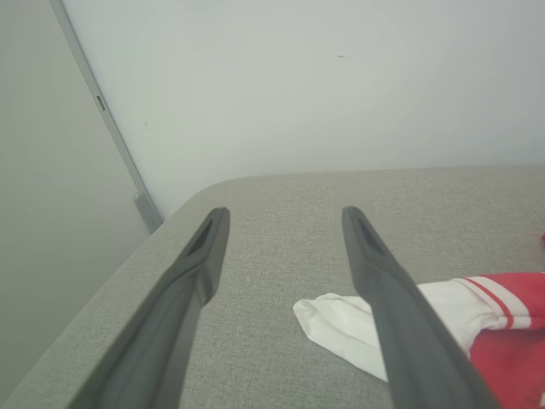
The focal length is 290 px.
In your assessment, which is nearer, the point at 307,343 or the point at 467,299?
the point at 467,299

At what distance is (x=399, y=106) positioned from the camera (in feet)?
1.813

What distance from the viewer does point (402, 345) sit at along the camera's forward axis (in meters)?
0.062

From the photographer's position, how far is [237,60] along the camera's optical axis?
0.601 meters

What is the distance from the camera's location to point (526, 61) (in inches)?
17.57

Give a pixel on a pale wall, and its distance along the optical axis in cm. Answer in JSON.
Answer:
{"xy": [332, 83], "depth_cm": 56.8}

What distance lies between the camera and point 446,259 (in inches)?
9.98

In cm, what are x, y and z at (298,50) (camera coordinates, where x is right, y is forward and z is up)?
(5.1, 55.5, 30.9)

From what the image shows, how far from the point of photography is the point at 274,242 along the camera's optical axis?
33.6 cm

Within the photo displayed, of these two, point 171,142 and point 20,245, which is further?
point 171,142

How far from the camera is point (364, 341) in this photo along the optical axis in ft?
0.664

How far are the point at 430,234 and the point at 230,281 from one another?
0.703 ft

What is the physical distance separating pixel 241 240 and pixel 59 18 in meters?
0.678

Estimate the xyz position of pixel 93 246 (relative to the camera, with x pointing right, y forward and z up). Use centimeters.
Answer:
(-44.8, 74.3, -10.5)

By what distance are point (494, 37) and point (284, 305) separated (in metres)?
0.566

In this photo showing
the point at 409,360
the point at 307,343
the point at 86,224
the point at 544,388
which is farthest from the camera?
the point at 86,224

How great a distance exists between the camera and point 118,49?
66.5 centimetres

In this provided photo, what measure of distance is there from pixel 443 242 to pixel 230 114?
1.798 ft
